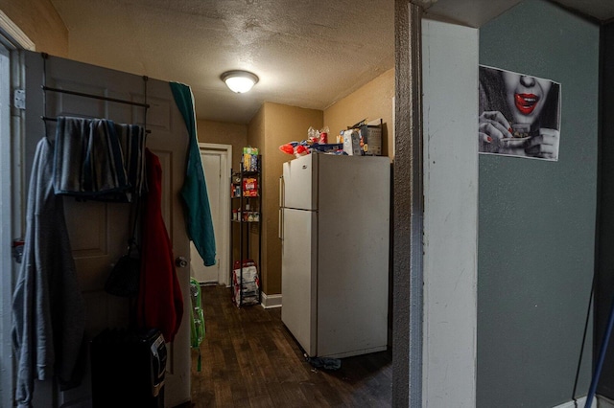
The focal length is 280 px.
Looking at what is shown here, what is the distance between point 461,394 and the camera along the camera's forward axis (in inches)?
39.5

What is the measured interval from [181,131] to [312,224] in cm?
114

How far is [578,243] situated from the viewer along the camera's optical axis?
140 cm

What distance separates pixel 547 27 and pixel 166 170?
2109 mm

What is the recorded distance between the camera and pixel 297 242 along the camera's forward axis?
248 cm

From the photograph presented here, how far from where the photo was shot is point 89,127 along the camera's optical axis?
1.33 metres

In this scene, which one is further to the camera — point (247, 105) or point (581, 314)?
point (247, 105)

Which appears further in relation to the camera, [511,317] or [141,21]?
[141,21]

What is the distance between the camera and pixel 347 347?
2.30 meters

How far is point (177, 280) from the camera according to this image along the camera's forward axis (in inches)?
63.9

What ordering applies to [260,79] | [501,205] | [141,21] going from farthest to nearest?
1. [260,79]
2. [141,21]
3. [501,205]

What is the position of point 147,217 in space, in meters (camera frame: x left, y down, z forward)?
(0.86, 0.08, 1.51)

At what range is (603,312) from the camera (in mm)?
1429

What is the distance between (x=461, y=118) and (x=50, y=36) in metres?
2.34

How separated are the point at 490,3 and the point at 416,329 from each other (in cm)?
112

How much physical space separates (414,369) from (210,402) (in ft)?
4.82

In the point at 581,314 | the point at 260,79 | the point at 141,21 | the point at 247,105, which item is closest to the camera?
the point at 581,314

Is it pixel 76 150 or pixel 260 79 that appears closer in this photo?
pixel 76 150

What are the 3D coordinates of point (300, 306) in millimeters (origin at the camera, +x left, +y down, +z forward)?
(54, 882, 2404)

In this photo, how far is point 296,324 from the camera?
2490 millimetres

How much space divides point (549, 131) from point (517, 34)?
1.50 ft

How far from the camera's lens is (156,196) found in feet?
4.99

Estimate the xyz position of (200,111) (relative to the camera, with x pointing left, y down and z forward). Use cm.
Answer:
(146, -127, 384)
